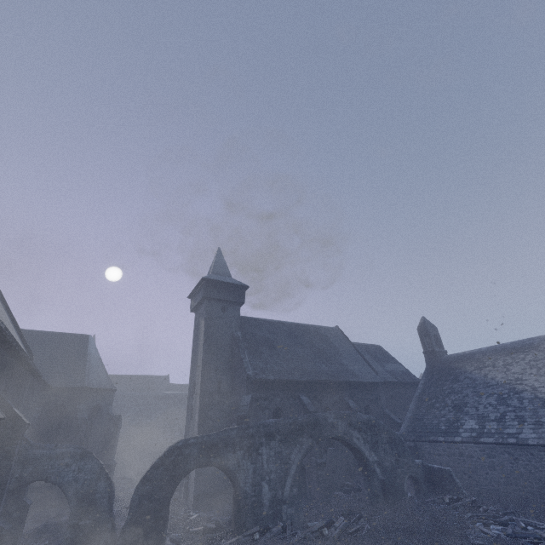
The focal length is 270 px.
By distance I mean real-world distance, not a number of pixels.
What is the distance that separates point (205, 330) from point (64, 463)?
11.2 m

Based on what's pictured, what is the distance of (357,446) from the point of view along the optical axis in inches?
612

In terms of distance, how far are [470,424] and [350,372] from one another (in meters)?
8.65

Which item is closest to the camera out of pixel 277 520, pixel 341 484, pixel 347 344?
pixel 277 520

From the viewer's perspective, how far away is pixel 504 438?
15.9m

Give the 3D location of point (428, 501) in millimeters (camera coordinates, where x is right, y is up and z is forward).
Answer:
(8615, -12606, 15023)

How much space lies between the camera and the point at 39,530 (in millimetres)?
12922

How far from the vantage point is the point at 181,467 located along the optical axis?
11.7m

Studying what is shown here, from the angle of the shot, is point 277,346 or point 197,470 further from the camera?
point 277,346

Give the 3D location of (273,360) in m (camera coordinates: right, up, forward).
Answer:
(0.10, -6.89, 21.30)

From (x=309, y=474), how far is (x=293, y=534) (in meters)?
6.45

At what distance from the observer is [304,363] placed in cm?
2252

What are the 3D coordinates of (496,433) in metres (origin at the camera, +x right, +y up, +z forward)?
(13.50, -9.74, 16.45)

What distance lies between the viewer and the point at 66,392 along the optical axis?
2019cm

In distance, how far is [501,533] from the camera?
11.0 meters

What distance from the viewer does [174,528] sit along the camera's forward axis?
43.8ft

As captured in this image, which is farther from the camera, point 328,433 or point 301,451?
point 328,433

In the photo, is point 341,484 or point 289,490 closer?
point 289,490

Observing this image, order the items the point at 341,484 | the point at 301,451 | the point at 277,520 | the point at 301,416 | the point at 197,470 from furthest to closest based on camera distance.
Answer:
the point at 341,484, the point at 197,470, the point at 301,416, the point at 301,451, the point at 277,520

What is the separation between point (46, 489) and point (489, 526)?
965 inches

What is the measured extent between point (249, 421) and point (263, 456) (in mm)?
3809

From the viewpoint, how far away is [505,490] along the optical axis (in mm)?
15422

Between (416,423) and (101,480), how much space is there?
69.2ft
